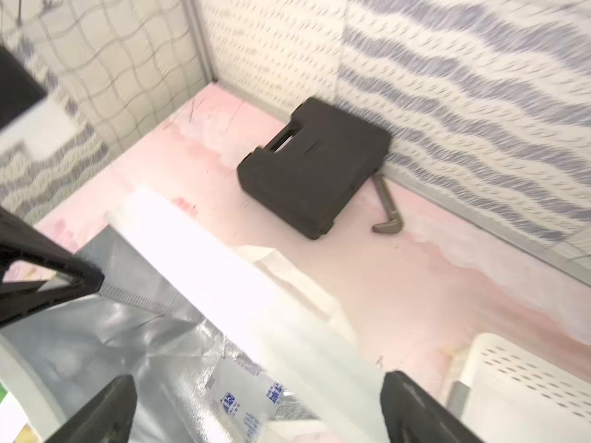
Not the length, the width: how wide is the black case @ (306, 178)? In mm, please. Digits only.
230
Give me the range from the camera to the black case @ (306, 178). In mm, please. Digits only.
456
